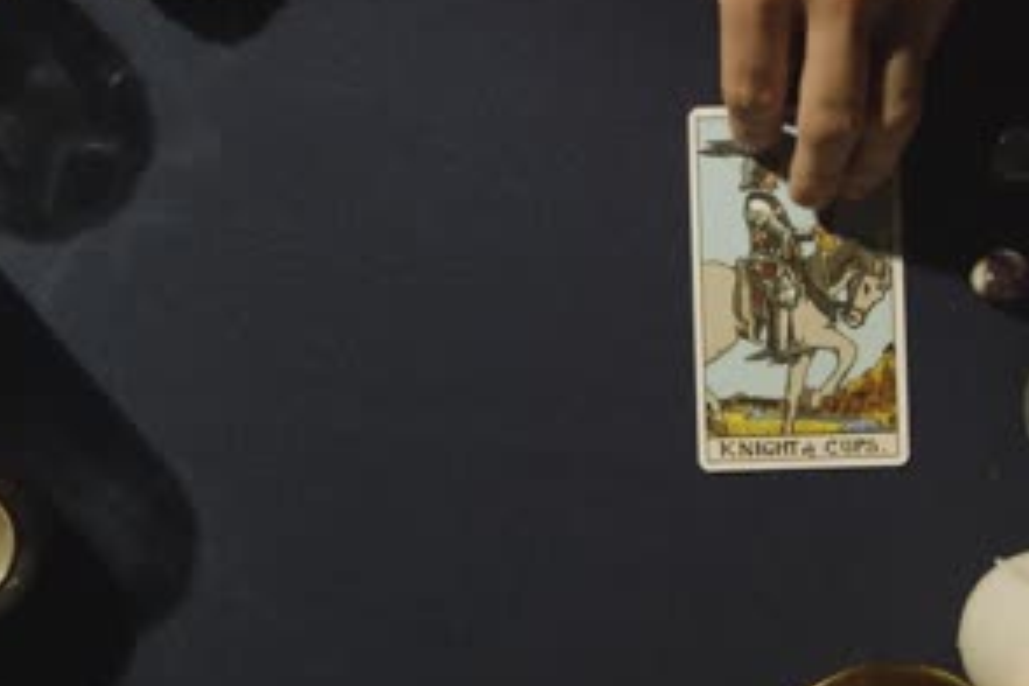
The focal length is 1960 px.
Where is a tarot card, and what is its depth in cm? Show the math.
Position in the image: (792, 320)
Edges: (722, 110), (834, 467)
Apparent size = sqrt((834 - 722)^2 + (467 - 110)^2) = 374 px
True size ≈ 12.3 cm
Distance from the camera = focal length * true size / apparent size = 1960 * 12.3 / 374 = 64.5 cm
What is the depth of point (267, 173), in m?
0.644
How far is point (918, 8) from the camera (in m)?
0.585
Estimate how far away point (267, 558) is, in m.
0.642
